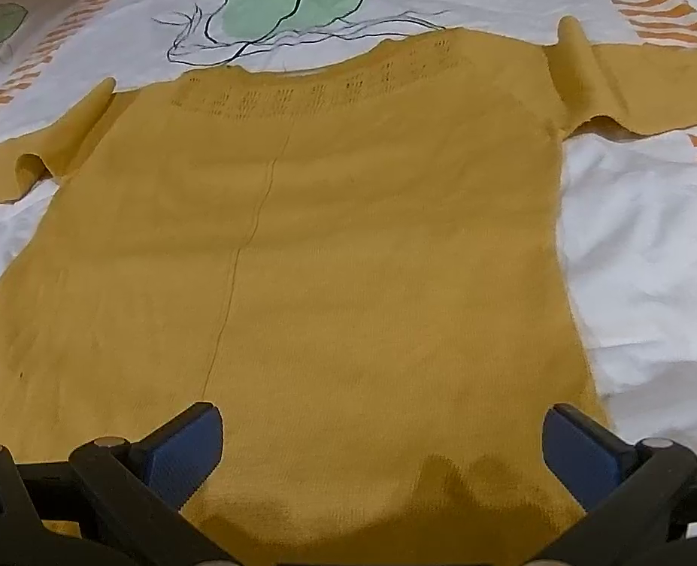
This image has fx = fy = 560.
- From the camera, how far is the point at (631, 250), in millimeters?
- 280 mm
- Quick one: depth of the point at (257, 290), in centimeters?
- 31.7 cm
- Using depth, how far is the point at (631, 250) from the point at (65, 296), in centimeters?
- 35.5 cm
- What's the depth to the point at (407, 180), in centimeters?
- 35.4 cm
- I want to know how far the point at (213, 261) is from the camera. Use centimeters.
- 34.1 cm
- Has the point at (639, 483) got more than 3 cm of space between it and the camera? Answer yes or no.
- yes
